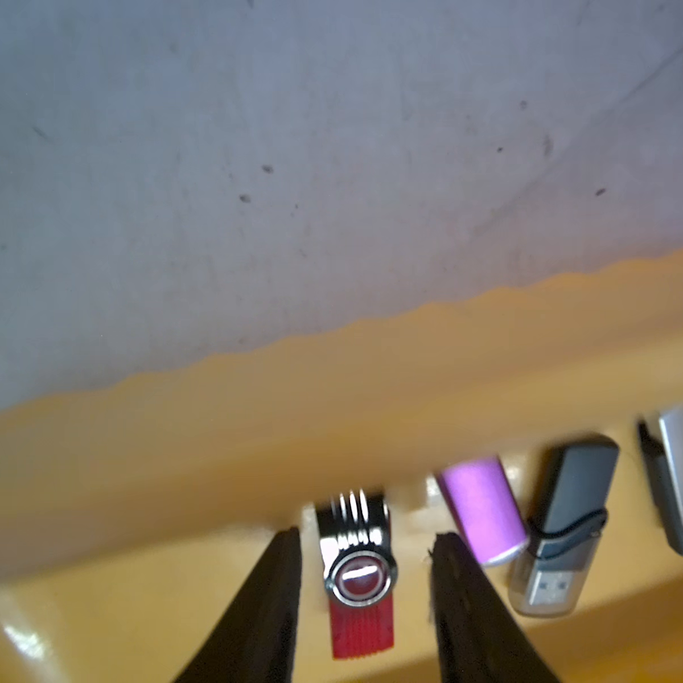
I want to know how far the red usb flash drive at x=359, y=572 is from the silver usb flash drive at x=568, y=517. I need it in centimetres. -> Looks like 5.7 cm.
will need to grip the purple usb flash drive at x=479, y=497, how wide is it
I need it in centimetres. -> Approximately 1.6 cm.
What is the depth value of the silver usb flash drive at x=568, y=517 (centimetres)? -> Roughly 10.2 cm from the viewpoint.
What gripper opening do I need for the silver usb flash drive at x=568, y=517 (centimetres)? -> I'd say 1.9 cm.
